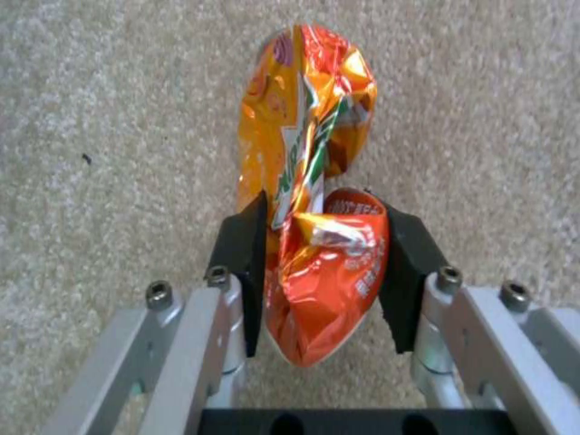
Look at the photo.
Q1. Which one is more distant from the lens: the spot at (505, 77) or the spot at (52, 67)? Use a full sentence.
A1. Of the spot at (505, 77) and the spot at (52, 67), the one with the larger depth is the spot at (52, 67).

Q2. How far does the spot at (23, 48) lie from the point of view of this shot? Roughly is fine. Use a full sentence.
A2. Seen from the camera, the spot at (23, 48) lies at a depth of 185mm.

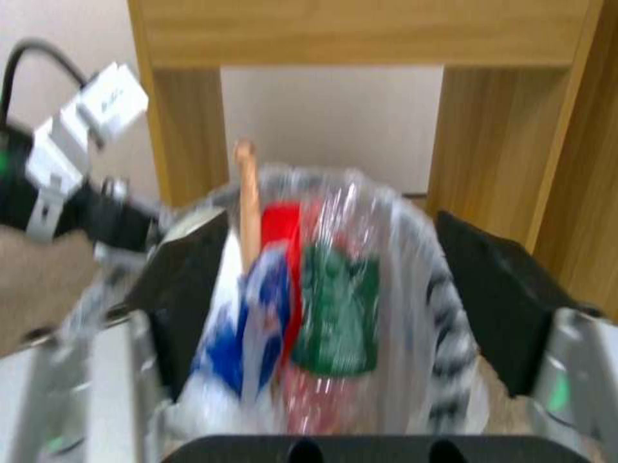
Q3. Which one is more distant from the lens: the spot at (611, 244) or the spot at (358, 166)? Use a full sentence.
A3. Of the spot at (611, 244) and the spot at (358, 166), the one with the larger depth is the spot at (358, 166).

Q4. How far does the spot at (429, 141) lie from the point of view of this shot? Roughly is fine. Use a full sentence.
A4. Seen from the camera, the spot at (429, 141) lies at a depth of 951mm.

